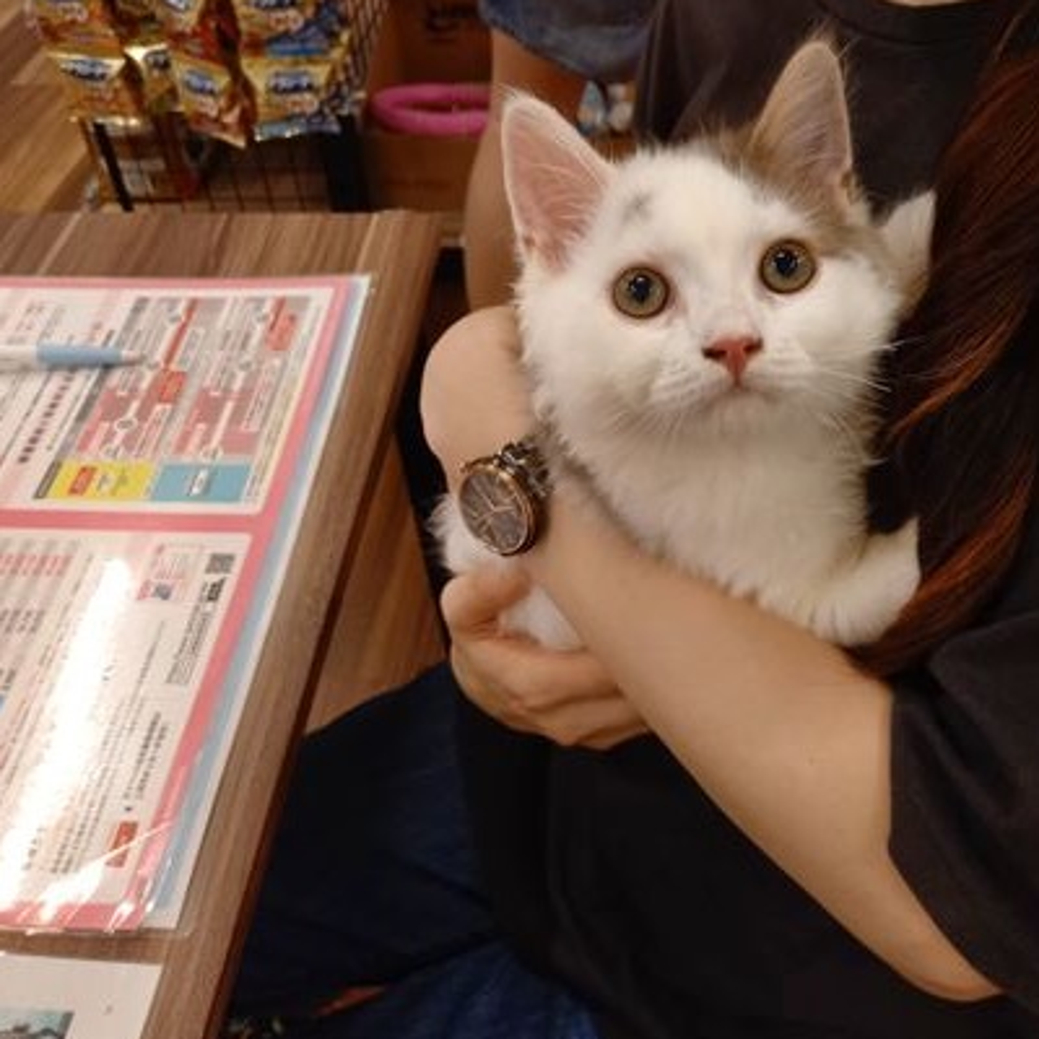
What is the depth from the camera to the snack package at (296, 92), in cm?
139.0
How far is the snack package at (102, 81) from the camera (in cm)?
150.0
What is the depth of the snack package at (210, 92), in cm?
138.0
